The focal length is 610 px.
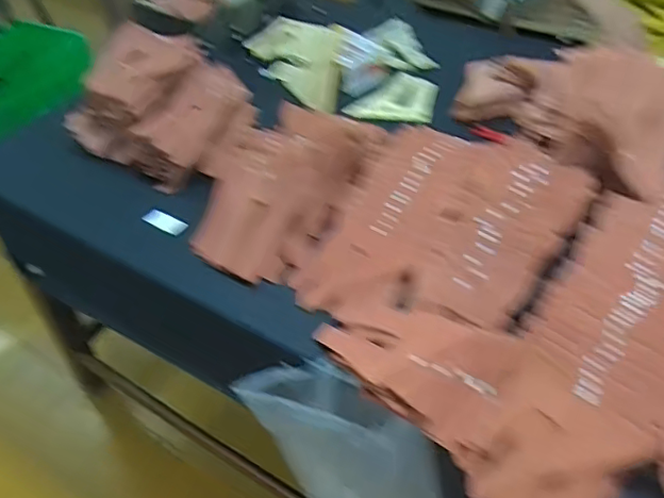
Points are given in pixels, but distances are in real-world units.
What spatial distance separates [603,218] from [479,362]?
313mm

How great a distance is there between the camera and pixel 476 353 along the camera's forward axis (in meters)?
0.745

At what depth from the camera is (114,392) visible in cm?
159.7

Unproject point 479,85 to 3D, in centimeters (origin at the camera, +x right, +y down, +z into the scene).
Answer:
(27.7, -30.8, 116.5)

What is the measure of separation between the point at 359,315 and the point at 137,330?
1.905ft

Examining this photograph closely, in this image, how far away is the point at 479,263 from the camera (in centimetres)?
83.5

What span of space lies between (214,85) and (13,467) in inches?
45.09

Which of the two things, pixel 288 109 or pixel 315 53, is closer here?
pixel 288 109

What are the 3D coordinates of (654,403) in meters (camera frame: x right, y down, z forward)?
(0.349, 0.167, 0.677)

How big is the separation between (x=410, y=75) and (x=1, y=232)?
0.897 m

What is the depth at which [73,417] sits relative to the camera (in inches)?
63.57

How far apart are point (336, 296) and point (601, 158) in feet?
1.465

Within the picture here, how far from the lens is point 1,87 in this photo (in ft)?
7.894

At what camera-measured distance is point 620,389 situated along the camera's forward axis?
690 millimetres

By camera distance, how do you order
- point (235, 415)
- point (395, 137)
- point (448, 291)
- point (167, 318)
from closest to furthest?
1. point (448, 291)
2. point (395, 137)
3. point (167, 318)
4. point (235, 415)

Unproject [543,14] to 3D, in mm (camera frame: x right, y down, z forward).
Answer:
(896, -997, 2640)

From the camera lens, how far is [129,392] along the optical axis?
1.561m

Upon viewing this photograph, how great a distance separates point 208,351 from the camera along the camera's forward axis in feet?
3.922

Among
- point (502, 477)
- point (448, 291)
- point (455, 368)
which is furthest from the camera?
point (448, 291)

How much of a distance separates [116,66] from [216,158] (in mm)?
263

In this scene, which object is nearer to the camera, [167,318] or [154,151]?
[154,151]

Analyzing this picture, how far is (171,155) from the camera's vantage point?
104.8 cm

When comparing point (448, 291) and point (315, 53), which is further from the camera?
point (315, 53)
